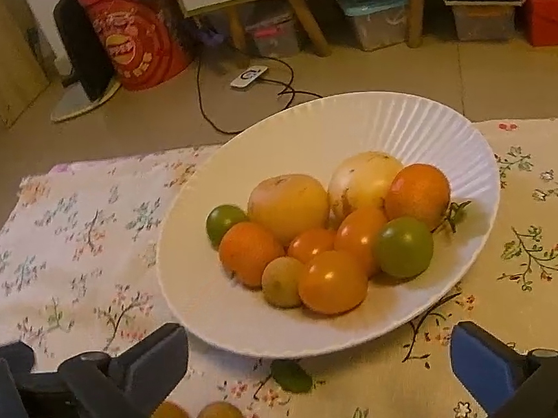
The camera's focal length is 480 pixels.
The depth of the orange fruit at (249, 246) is 26.0 cm.
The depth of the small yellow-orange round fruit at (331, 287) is 22.3 cm.
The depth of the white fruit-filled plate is 34.5 cm.
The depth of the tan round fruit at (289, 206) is 27.9 cm.
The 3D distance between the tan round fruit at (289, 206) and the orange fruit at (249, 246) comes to 3.6 cm.
